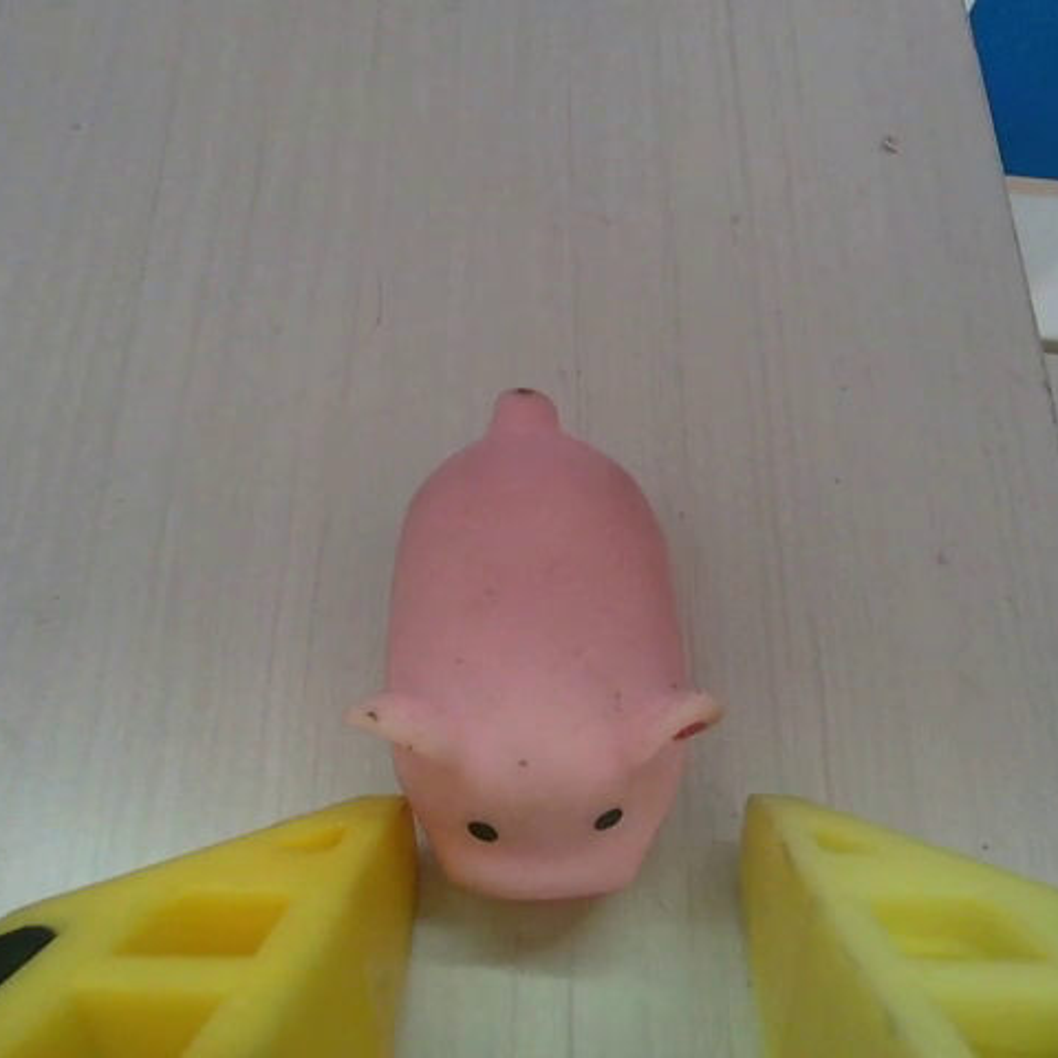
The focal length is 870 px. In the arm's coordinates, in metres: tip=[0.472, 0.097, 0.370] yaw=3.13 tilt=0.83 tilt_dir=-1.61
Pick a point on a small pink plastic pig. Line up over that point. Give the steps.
Small pink plastic pig: pixel (527, 640)
Spot straight below the gripper: (579, 838)
Error right in the picture ~ -0.005 m
Error up in the picture ~ 0.016 m
Picture right, in the arm's axes = (cos(yaw), sin(yaw)) = (cos(3.13), sin(3.13)) = (-1.000, 0.012)
Picture up, in the arm's axes = (-sin(yaw), cos(yaw)) = (-0.012, -1.000)
Move = error right * picture right + error up * picture up = -0.005 * (-1.000, 0.012) + 0.016 * (-0.012, -1.000) = (0.005, -0.016) m
New position = tip + move = (0.472, 0.097) + (0.005, -0.016) = (0.477, 0.081) m
Distance to move = sqrt(0.005**2 + (-0.016)**2) = 0.017 m
Already lined up (within 0.02 m)? 0.017 < 0.02, so yes
